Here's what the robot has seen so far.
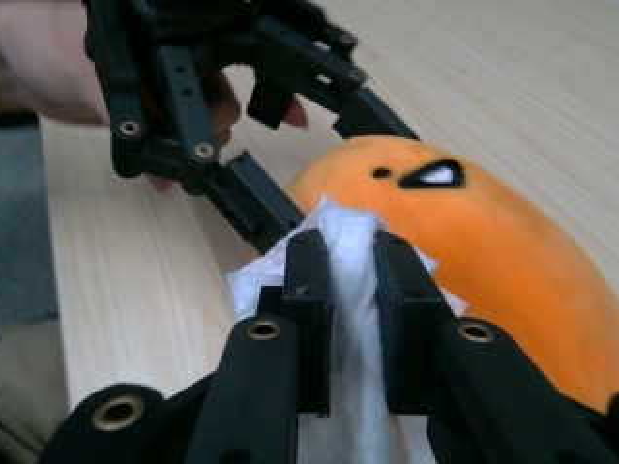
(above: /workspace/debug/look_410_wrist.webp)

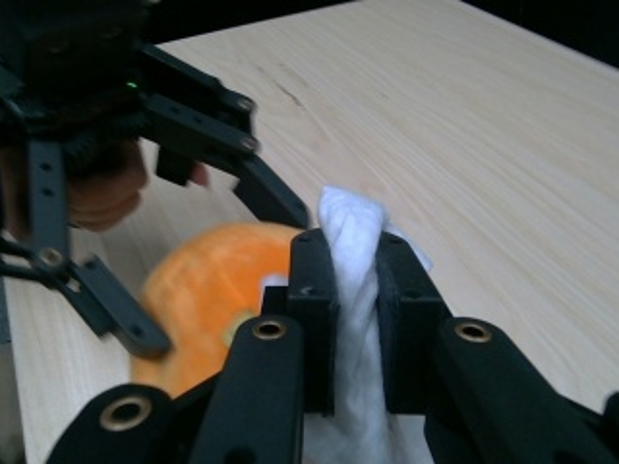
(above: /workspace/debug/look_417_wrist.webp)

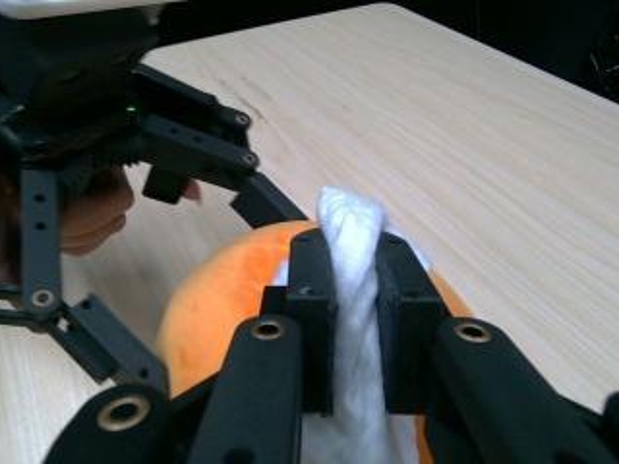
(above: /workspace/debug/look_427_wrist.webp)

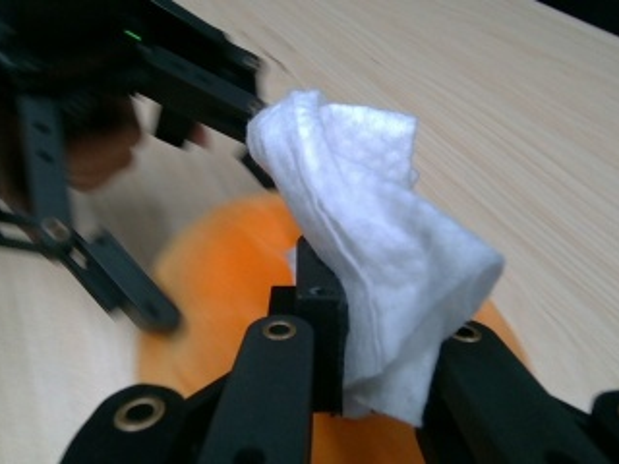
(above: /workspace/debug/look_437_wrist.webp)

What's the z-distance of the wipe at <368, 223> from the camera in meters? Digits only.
0.075
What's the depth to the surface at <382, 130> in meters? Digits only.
0.087
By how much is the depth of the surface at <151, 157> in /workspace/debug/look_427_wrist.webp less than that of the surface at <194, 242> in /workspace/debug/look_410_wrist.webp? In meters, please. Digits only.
0.073
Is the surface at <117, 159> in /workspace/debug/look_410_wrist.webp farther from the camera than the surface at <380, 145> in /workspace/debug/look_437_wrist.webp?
yes
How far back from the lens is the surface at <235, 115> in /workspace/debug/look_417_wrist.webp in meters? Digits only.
0.197
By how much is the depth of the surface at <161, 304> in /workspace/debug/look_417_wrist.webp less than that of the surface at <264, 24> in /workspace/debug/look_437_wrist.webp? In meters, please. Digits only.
0.296
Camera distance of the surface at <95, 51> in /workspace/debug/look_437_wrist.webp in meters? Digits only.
0.145
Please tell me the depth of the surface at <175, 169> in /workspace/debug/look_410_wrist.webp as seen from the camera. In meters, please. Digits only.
0.132
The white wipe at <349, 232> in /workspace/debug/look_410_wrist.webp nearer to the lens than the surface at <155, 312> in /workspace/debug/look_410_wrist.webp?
yes
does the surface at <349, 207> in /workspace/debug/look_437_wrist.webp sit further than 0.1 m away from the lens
no
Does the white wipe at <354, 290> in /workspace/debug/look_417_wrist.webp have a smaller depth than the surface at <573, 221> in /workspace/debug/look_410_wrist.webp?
yes
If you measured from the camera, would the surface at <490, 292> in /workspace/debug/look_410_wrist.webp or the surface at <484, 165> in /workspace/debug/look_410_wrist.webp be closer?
surface at <490, 292> in /workspace/debug/look_410_wrist.webp
